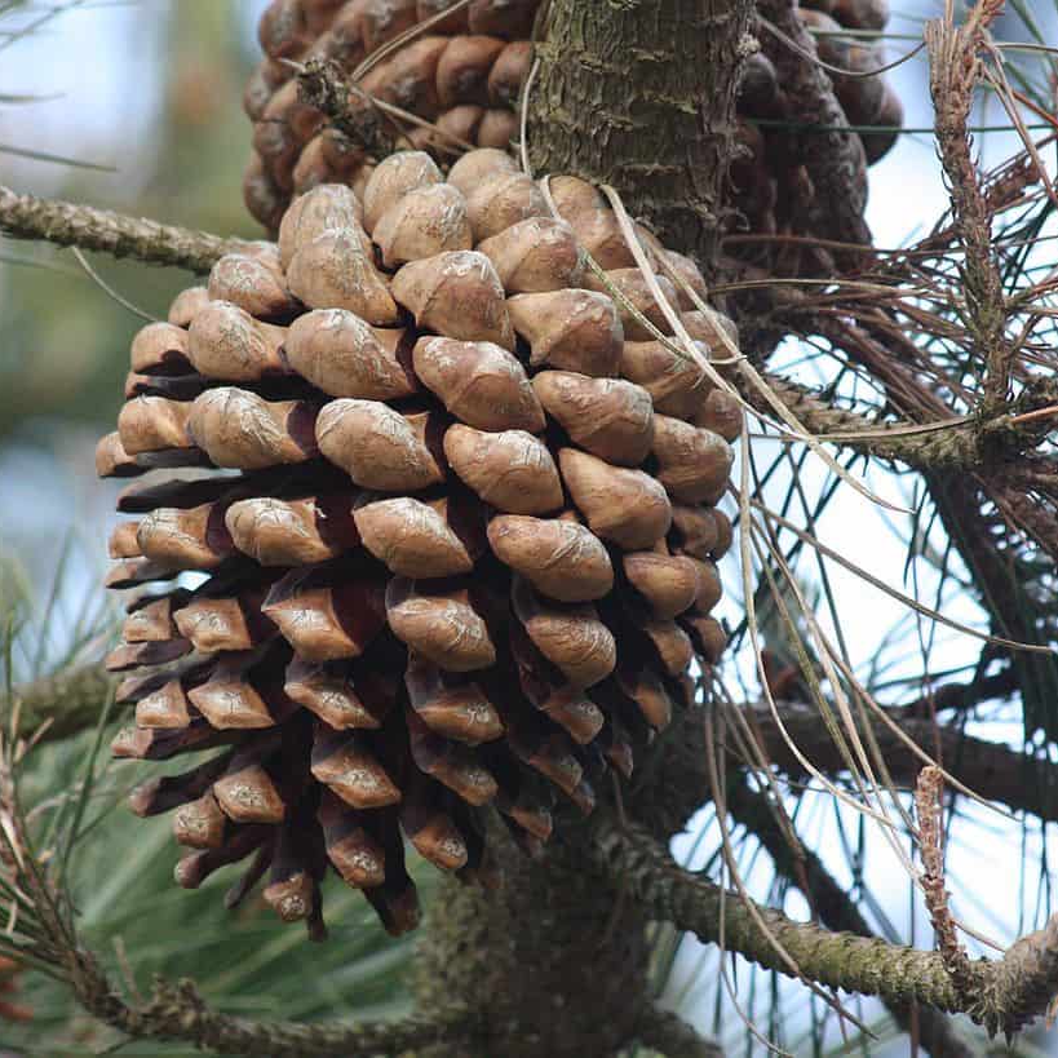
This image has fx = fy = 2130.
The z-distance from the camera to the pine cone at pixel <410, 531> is 35.0 cm.
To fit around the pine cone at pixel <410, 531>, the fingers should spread 11.3 cm.
